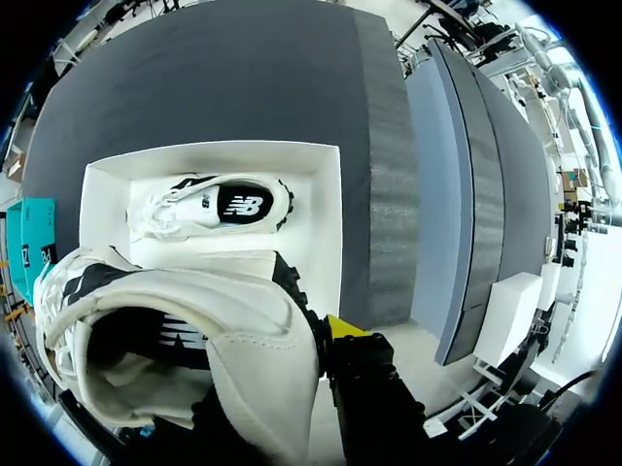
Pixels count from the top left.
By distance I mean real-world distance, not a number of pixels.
<question>How far would I have to move to get from point (453, 282) to point (408, 110) in a straight line? Roughly is fine.</question>
<answer>~52 centimetres</answer>
<question>Report the depth value at point (196, 294). Roughly is fine.</question>
<answer>~7 centimetres</answer>
<question>how about point (430, 203), is it farther than 100 centimetres from the camera
Return a boolean.</question>
<answer>False</answer>
